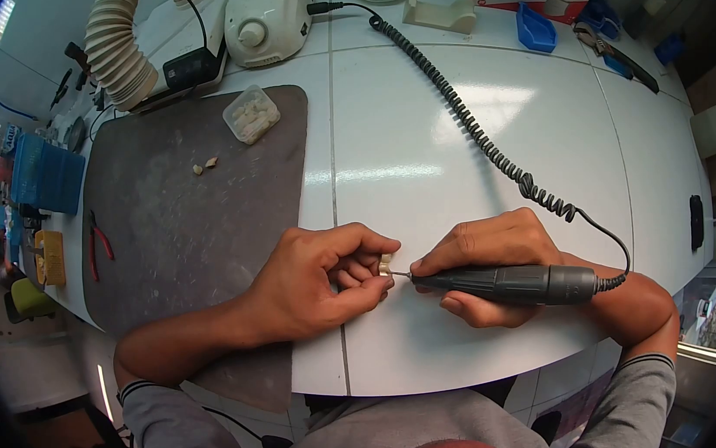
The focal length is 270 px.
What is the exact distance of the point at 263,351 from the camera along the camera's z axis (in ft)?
0.841

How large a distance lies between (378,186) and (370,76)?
127 millimetres

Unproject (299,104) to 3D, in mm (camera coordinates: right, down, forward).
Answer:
(-65, -130, 268)

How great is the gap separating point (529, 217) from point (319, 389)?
0.272 m

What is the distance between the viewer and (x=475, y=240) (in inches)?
6.70

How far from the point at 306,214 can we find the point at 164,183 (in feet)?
0.695

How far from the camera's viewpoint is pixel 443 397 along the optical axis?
322 millimetres

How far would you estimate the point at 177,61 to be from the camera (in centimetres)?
22.7

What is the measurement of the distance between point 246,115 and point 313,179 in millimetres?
112

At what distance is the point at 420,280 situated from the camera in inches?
8.06

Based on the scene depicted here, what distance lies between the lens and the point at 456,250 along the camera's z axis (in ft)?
0.577

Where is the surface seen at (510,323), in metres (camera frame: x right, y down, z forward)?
(0.112, 0.077, 0.167)

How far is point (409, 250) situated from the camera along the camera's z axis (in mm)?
249

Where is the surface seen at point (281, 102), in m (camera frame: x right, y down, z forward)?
(-0.088, -0.136, 0.272)

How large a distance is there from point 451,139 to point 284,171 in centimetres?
17.5

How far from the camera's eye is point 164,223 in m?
0.280

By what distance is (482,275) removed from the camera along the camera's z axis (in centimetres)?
17.1
